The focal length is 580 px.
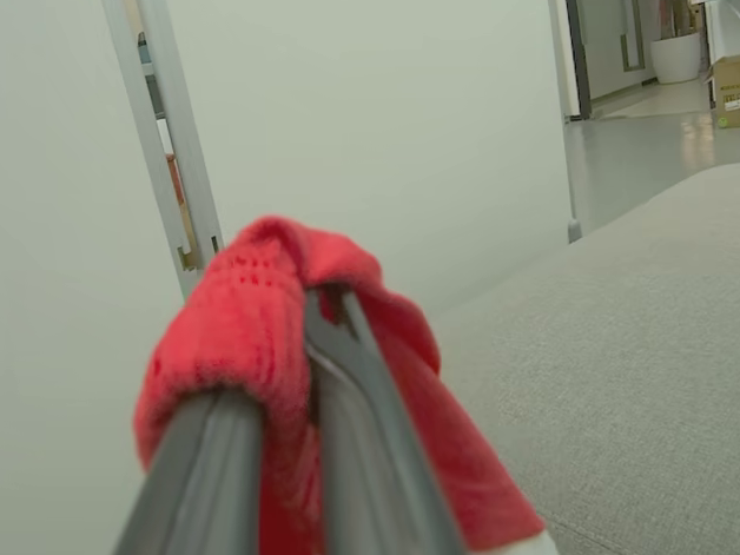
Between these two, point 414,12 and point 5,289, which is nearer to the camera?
point 5,289

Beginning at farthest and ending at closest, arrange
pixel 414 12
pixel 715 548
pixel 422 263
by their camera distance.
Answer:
pixel 422 263 > pixel 414 12 > pixel 715 548

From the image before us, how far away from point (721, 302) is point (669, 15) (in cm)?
455.3

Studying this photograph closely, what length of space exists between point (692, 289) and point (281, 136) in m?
0.565

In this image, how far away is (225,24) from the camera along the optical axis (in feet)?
2.558

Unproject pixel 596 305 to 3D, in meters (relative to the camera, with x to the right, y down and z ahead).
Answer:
(0.252, 0.030, 0.705)

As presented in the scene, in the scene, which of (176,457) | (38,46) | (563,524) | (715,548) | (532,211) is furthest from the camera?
(532,211)

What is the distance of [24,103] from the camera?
2.006 ft

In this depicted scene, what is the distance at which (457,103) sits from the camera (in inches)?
44.20

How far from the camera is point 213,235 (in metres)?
0.813

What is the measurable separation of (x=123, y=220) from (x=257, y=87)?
0.286 meters

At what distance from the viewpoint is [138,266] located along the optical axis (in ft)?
2.428

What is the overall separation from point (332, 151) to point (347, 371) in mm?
895

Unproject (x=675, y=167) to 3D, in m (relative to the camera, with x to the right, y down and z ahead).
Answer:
(1.265, -0.466, 2.592)

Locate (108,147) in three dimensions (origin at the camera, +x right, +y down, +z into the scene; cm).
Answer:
(-33.3, -16.6, 69.1)

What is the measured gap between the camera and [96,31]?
2.161 feet

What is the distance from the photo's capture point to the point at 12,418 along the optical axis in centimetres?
65.2

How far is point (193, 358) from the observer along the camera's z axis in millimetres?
67

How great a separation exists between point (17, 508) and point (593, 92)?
4275mm

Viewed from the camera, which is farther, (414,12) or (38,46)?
(414,12)

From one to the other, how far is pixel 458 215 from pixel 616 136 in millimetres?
2589

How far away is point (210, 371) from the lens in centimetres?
6.6

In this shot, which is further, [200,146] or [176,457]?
[200,146]
